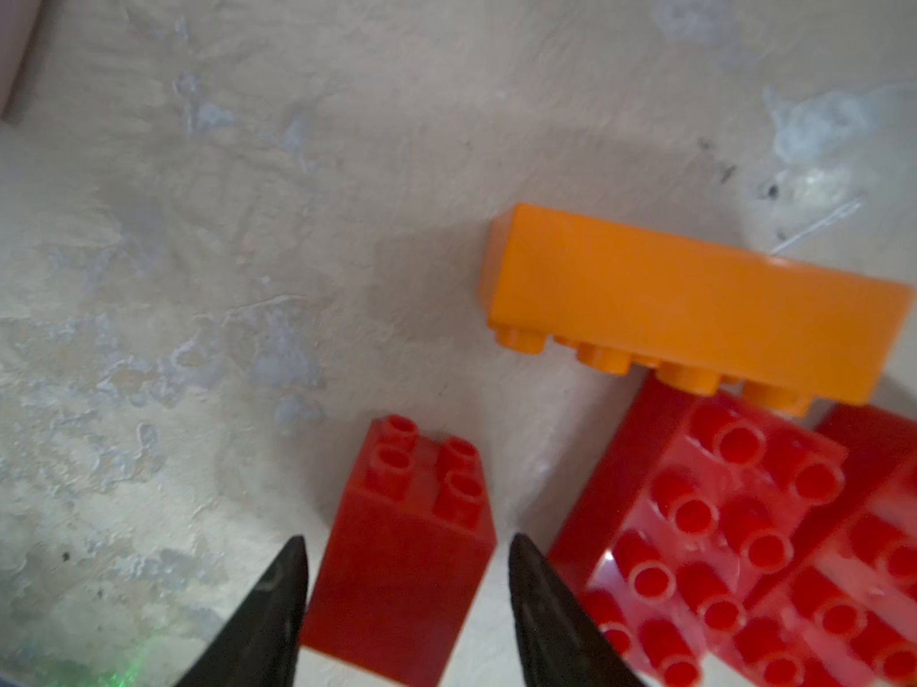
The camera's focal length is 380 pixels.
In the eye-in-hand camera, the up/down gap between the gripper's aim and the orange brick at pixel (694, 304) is 63mm up.
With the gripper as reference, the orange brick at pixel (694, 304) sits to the right.
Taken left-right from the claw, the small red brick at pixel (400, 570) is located 2mm to the left.
